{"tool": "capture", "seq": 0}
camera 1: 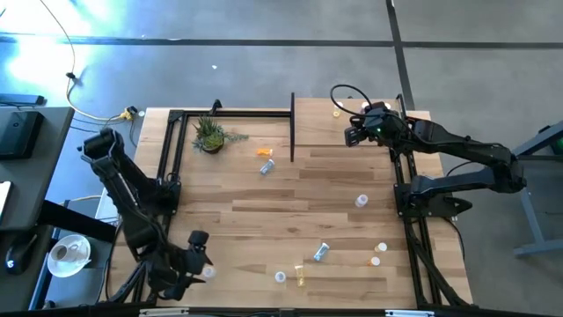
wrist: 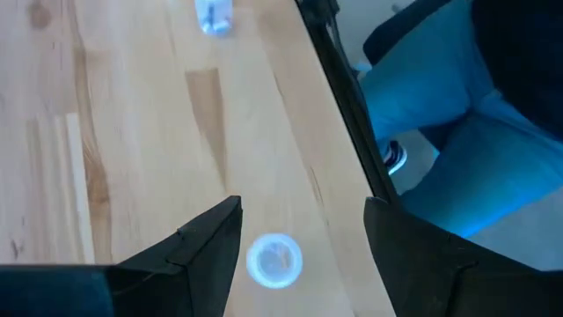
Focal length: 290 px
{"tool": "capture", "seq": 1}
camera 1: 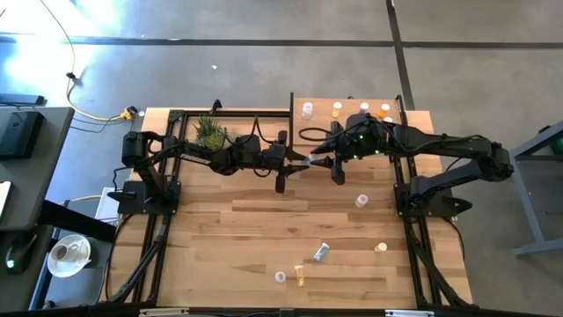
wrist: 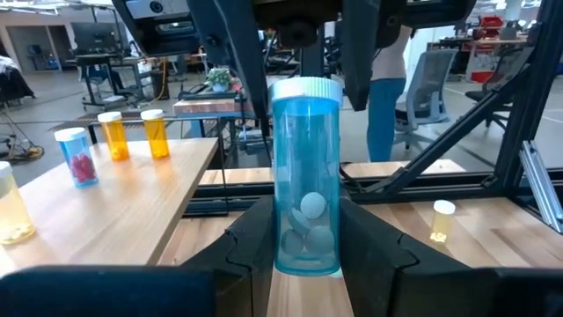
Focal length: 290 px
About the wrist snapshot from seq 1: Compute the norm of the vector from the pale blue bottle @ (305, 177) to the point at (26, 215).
26.1 cm
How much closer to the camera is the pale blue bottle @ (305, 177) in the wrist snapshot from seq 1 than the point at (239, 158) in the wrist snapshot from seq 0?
15.6 cm
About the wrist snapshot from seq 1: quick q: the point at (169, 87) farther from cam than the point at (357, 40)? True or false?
true
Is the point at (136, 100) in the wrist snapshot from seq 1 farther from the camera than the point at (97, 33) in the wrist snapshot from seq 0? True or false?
true
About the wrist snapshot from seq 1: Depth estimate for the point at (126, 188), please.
29.9 cm
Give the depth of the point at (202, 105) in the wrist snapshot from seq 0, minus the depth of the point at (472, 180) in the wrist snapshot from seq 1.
-28.8 cm
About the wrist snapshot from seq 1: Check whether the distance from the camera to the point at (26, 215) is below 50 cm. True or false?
true
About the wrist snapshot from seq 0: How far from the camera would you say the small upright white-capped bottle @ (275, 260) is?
22.2 cm
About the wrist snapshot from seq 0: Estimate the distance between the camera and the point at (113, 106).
24.5 cm
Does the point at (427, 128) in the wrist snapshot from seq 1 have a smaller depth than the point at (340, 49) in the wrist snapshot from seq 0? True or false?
false
